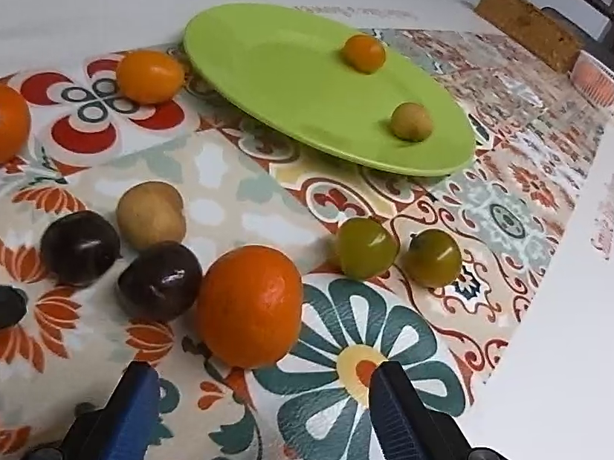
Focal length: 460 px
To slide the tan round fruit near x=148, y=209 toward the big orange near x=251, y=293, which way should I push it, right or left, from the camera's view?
right
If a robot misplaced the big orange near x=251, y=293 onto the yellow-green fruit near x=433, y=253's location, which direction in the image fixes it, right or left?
left
